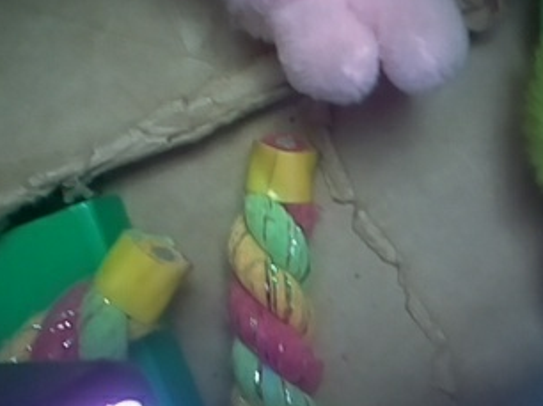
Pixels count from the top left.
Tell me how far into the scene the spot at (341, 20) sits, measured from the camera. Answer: The spot at (341, 20) is at a depth of 9.3 centimeters.
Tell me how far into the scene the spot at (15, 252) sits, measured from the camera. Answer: The spot at (15, 252) is at a depth of 12.0 centimeters.
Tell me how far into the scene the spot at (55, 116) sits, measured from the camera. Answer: The spot at (55, 116) is at a depth of 13.1 centimeters.
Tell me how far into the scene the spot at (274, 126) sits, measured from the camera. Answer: The spot at (274, 126) is at a depth of 12.9 centimeters.
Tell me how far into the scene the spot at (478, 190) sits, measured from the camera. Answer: The spot at (478, 190) is at a depth of 12.8 centimeters.
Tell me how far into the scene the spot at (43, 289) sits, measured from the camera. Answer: The spot at (43, 289) is at a depth of 12.0 centimeters.
